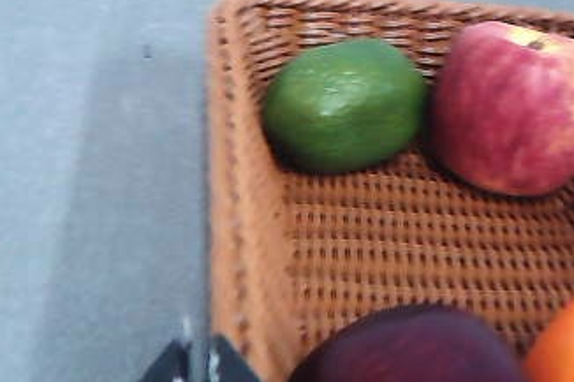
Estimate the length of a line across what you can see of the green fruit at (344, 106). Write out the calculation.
Real size ~ 5.6 cm
Opposite edges: (331, 44), (358, 170)
Size in pixels = sqrt((358 - 331)**2 + (170 - 44)**2) = 129 px
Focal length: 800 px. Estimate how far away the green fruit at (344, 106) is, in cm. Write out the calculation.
Depth = focal length * real size / size in pixels = 800 * 5.6 / 129 = 34.7 cm
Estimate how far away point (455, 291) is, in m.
0.314
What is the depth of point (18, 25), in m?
0.484
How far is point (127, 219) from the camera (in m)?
0.351
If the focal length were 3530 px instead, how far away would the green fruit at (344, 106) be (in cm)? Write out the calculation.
Depth = focal length * real size / size in pixels = 3530 * 5.6 / 129 = 153.2 cm
